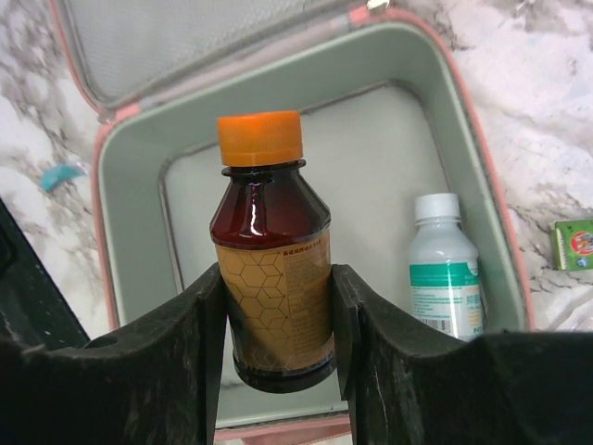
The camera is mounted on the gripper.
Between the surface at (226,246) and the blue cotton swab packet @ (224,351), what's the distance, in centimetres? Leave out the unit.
no blue cotton swab packet in this image
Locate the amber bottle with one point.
(273,278)
